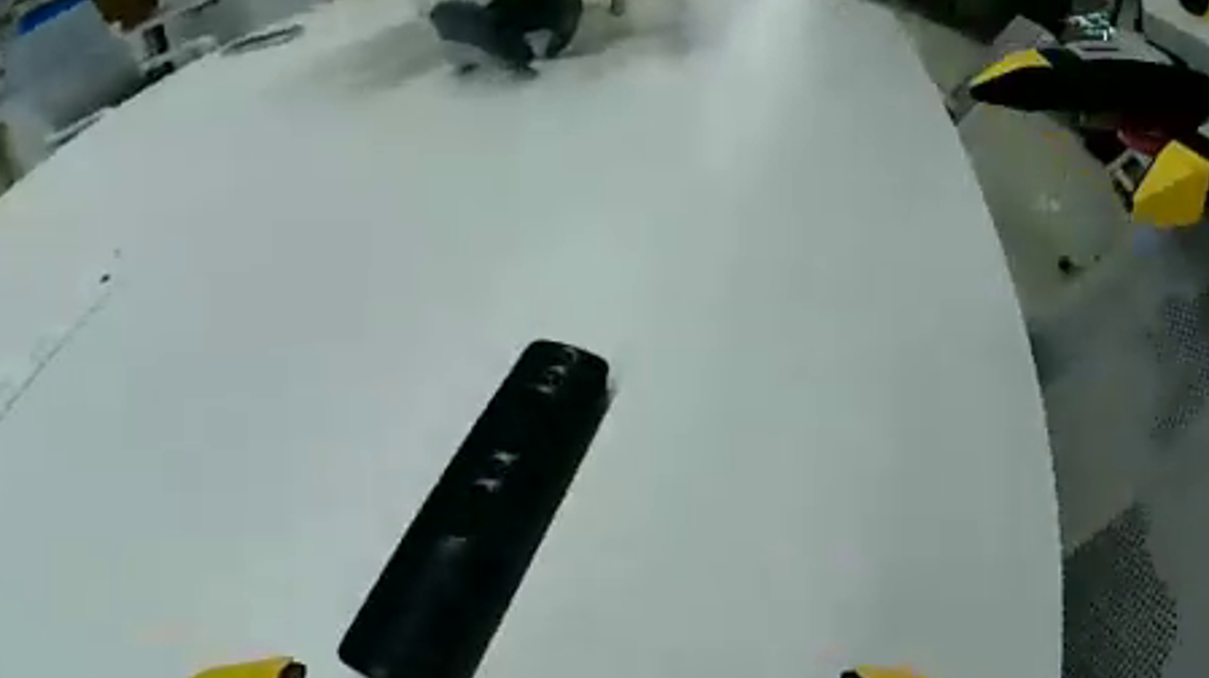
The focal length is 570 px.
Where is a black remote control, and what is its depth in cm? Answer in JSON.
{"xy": [429, 617], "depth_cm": 17.0}
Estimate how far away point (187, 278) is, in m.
0.300
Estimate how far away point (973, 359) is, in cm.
26.8
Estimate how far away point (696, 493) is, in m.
0.219
